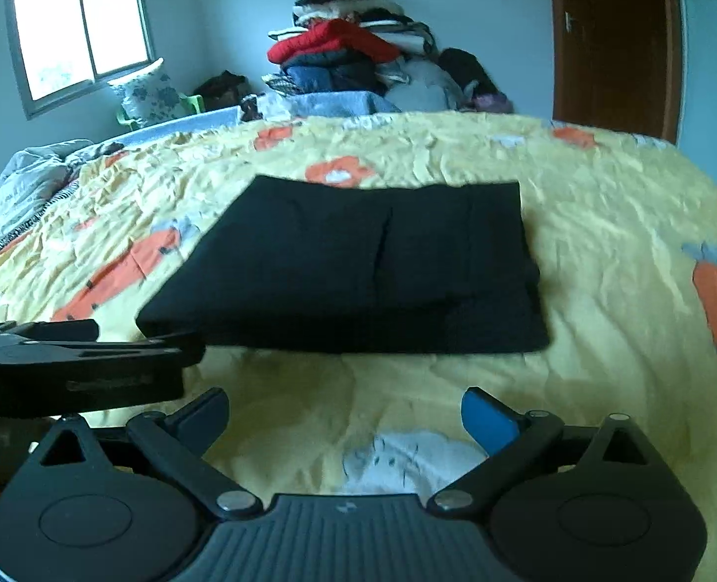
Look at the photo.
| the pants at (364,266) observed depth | 23.4 cm. |
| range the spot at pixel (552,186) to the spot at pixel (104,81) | 267.6 cm. |
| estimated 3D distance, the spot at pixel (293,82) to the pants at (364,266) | 185.9 cm. |
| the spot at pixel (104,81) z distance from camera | 174.0 cm. |
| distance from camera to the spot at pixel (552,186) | 36.1 cm. |
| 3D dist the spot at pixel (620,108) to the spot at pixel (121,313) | 253.2 cm. |
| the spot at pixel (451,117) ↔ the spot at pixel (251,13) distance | 254.7 cm. |
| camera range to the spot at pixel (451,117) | 63.3 cm. |
